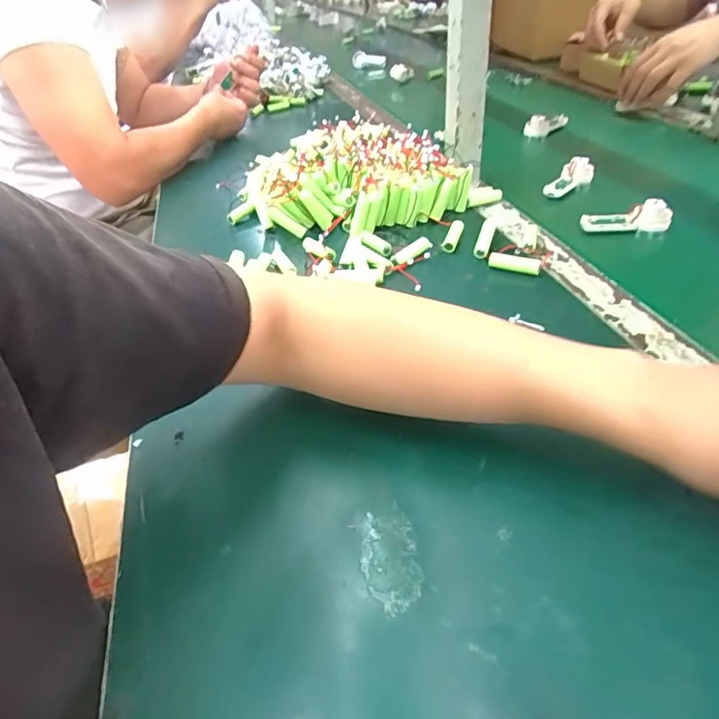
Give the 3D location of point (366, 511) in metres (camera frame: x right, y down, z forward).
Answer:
(0.004, 0.094, 0.310)

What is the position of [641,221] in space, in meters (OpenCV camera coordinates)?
(0.319, -0.156, 0.566)

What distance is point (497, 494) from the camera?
0.31 meters

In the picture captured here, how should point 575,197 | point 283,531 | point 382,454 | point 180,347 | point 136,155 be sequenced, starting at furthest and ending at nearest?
point 136,155 → point 575,197 → point 382,454 → point 283,531 → point 180,347

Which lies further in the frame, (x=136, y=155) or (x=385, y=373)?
(x=136, y=155)

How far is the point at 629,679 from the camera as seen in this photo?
0.23m

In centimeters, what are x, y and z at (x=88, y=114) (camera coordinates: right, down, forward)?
(-40.4, -36.5, 74.6)

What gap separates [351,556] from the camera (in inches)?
11.33

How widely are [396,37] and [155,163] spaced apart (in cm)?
163.5

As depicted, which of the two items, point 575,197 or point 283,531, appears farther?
point 575,197

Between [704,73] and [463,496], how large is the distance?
1130 mm

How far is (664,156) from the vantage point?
85.3 centimetres

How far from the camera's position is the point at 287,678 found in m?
0.25

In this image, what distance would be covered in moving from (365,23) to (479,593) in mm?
2378

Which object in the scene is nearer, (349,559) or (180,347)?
(180,347)

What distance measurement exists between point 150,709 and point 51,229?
0.752 feet

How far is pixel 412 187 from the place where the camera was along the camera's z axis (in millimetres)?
567

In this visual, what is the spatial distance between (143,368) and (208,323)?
39mm

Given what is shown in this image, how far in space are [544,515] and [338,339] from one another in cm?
16.3

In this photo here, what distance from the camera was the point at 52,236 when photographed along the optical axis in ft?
0.69

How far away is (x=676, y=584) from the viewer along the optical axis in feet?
0.88

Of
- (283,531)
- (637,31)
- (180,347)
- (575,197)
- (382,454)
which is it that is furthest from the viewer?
(637,31)

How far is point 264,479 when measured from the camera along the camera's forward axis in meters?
0.35
